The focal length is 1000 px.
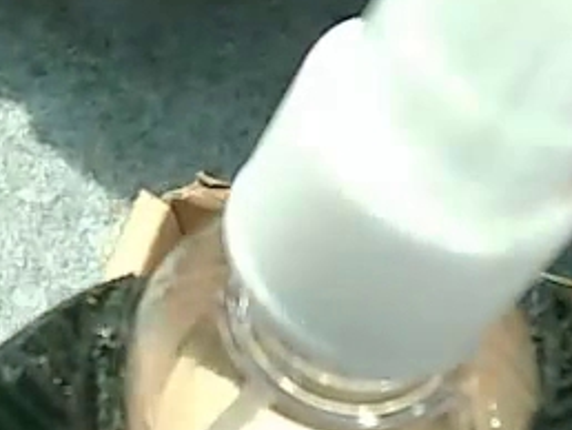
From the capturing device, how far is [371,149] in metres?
0.082

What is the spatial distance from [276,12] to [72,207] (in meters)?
0.065

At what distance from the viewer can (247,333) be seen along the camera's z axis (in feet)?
0.332

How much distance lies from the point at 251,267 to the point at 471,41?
0.033 m

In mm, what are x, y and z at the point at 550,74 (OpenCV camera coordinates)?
(20, -11, 75)

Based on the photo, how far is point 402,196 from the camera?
0.082m

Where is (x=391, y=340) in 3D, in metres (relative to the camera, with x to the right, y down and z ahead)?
(0.009, 0.011, 0.092)

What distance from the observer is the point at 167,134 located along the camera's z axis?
208 mm

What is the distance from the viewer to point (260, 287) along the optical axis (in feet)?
0.319

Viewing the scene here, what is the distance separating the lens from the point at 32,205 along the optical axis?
200 millimetres

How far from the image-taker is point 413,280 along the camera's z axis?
0.086 m

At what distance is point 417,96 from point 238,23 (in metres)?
0.148

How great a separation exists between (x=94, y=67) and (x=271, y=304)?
5.21 inches

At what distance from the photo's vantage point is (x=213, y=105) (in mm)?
212

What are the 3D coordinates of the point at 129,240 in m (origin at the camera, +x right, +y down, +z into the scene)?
(-0.024, 0.004, 0.154)

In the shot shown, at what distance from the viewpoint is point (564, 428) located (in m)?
0.099

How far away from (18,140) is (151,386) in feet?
0.371
